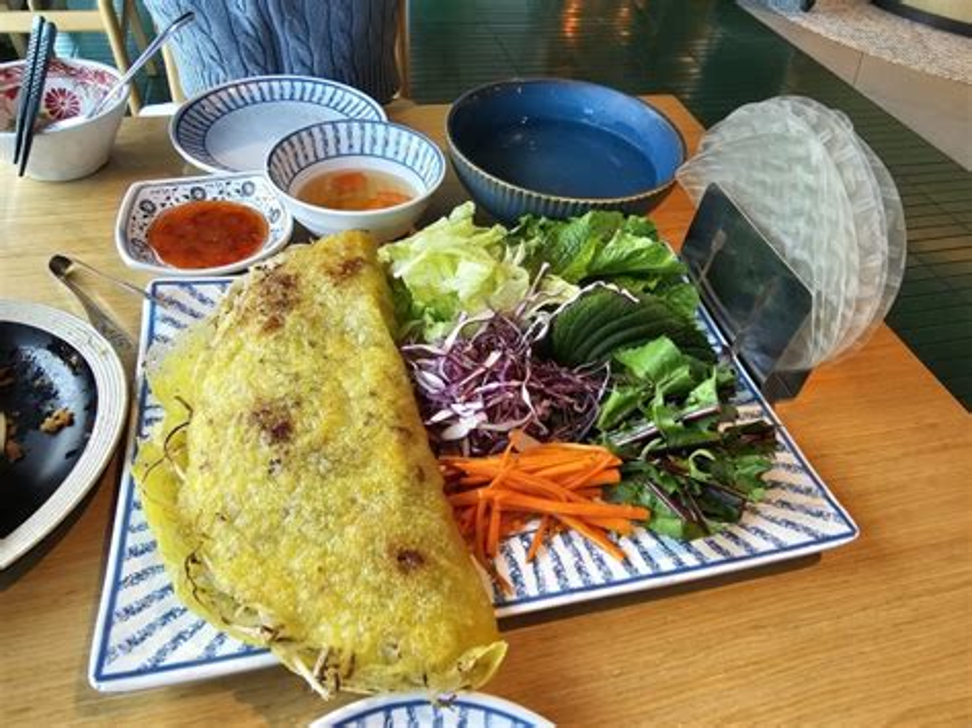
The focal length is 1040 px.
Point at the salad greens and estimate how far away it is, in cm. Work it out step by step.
Pixel: (577, 355)
Edge pixels: (392, 245), (761, 478)
Apparent span = √((761 - 392)² + (478 - 245)²) = 436 px
Actual span ≈ 22.9 cm
Distance from the camera = focal length × actual span / apparent span = 1040 × 22.9 / 436 = 54.6 cm
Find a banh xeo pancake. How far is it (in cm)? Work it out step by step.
Pixel: (312, 484)
Edge pixels: (238, 284), (390, 690)
Apparent span = √((390 - 238)² + (690 - 284)²) = 434 px
Actual span ≈ 18.7 cm
Distance from the camera = focal length × actual span / apparent span = 1040 × 18.7 / 434 = 44.8 cm
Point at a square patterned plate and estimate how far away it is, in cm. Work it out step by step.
Pixel: (550, 581)
Edge pixels: (113, 556), (852, 526)
Apparent span = √((852 - 113)² + (556 - 526)²) = 740 px
Actual span ≈ 33.0 cm
Distance from the camera = focal length × actual span / apparent span = 1040 × 33.0 / 740 = 46.4 cm
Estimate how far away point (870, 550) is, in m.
0.51
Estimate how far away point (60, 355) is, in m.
0.52
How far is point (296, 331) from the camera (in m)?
0.50
